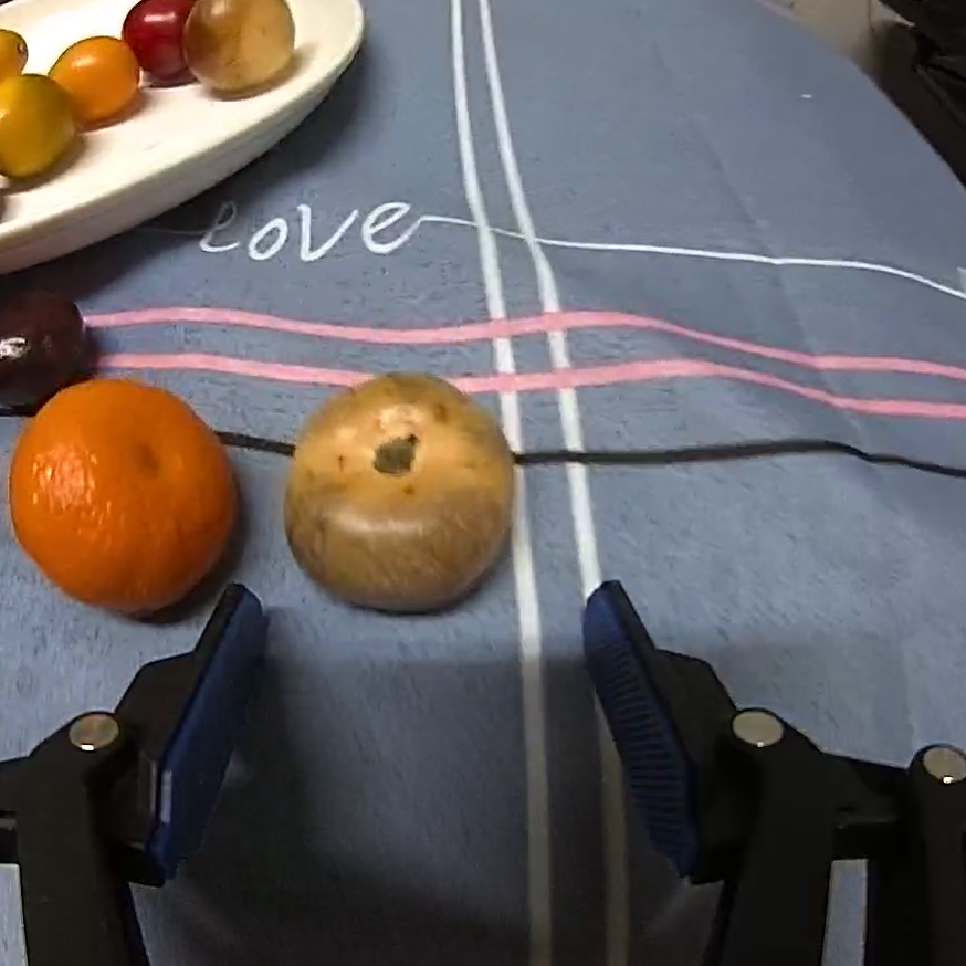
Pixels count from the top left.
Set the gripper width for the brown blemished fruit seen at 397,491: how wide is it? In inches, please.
1.6 inches
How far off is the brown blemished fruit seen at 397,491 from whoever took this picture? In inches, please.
4.5 inches
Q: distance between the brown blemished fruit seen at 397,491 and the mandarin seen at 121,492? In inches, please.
1.8 inches
